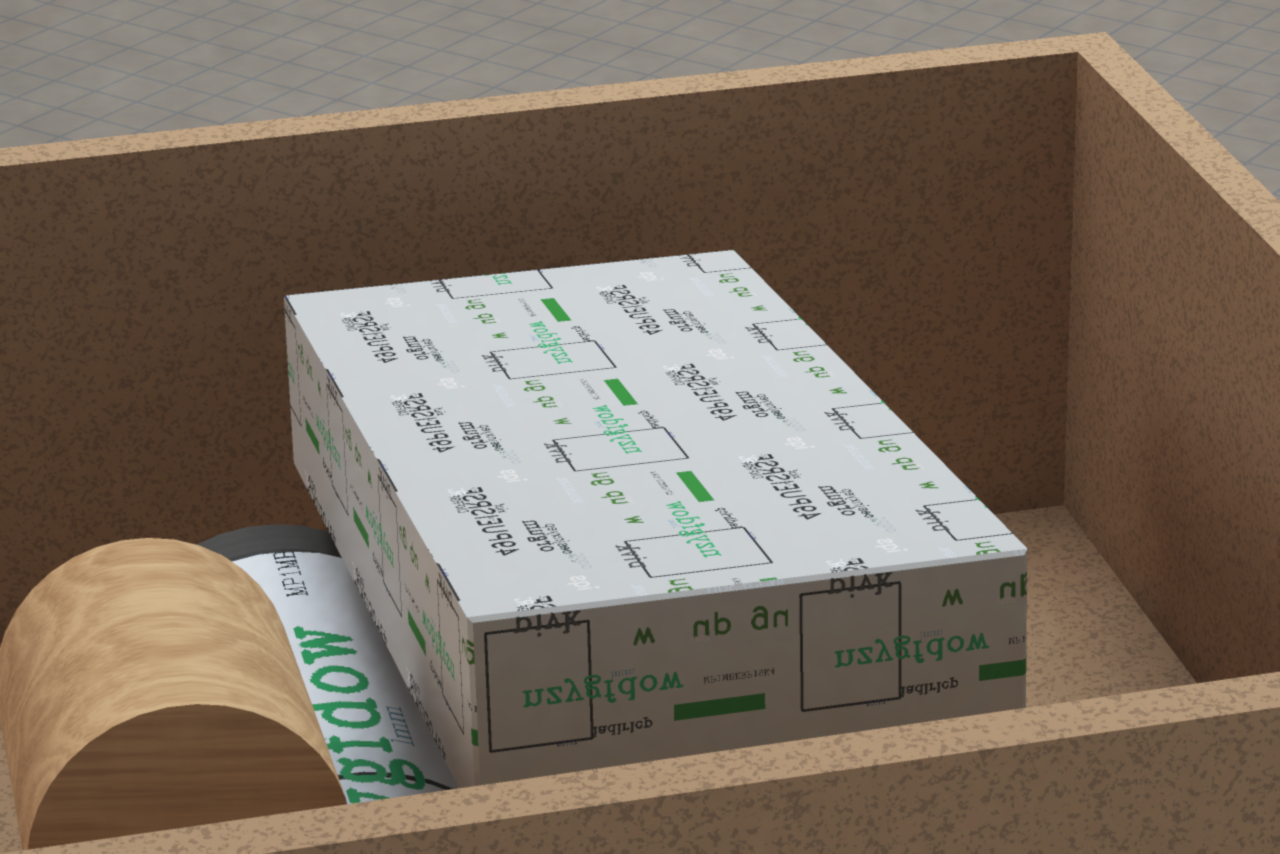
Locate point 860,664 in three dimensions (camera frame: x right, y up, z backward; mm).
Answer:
(38, -41, -653)

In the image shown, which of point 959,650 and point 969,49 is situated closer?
point 959,650

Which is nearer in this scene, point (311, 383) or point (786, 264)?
point (311, 383)

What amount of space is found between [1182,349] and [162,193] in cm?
22.6

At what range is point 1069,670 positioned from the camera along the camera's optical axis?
33.48 inches

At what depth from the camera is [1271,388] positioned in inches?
30.63

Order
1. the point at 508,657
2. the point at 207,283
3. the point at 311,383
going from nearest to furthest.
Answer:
the point at 508,657 < the point at 311,383 < the point at 207,283

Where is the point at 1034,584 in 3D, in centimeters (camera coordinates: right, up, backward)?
(9.2, -3.7, -88.7)

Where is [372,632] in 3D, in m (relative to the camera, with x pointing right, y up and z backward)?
(-0.052, -0.040, -0.733)

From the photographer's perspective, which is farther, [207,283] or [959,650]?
[207,283]

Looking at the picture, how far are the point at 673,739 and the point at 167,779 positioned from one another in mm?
92

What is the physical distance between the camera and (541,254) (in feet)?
2.83

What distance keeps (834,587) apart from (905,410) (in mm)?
258

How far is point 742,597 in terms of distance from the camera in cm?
64.3

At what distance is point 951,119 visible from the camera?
2.858ft

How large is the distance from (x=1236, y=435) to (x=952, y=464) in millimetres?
121

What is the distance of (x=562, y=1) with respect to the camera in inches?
140.32

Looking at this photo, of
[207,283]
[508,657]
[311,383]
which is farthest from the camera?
[207,283]

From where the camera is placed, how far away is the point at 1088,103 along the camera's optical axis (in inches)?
34.19

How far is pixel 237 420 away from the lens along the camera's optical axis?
2.826 ft

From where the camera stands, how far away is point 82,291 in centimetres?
83.9

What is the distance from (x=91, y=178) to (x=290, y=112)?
98.80 inches

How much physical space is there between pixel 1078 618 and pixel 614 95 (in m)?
0.16
